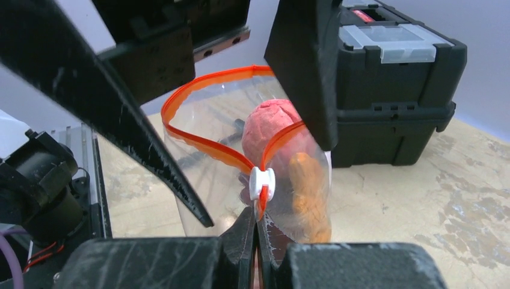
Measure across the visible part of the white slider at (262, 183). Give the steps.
Real span: about 1.3 cm
Edge pixels: (249, 183), (275, 184)
Apparent span = sqrt((275 - 249)^2 + (184 - 183)^2) = 26 px
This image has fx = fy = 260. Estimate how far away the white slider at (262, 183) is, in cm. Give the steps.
Depth = focal length * real span / apparent span = 260 * 1.3 / 26 = 13.0 cm
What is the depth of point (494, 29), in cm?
48.9
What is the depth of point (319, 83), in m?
0.14
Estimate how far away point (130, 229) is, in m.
0.38
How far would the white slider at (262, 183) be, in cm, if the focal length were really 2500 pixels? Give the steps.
Depth = focal length * real span / apparent span = 2500 * 1.3 / 26 = 125.0 cm
